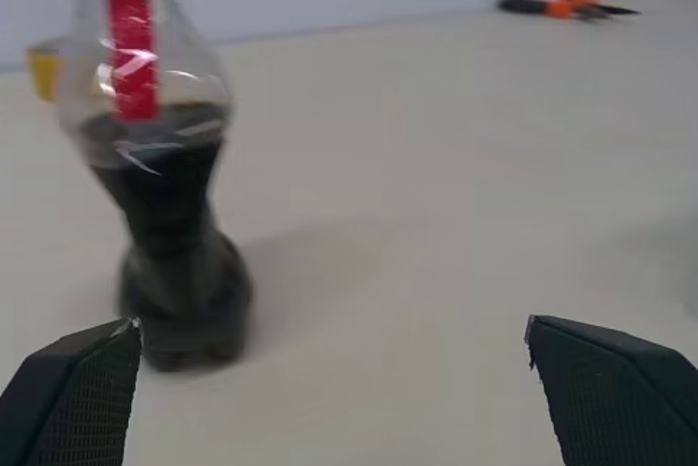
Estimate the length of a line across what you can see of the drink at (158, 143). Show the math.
Real span ≈ 4.7 cm
Opposite edges: (91, 168), (229, 118)
Apparent span = √((229 - 91)² + (168 - 118)²) = 147 px
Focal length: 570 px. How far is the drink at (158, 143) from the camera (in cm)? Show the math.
Distance = focal length × real span / apparent span = 570 × 4.7 / 147 = 18.2 cm
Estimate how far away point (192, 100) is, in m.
0.18
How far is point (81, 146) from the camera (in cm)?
17.9
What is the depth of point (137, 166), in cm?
17.3
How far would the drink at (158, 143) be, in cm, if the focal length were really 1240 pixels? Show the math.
Distance = focal length × real span / apparent span = 1240 × 4.7 / 147 = 39.6 cm
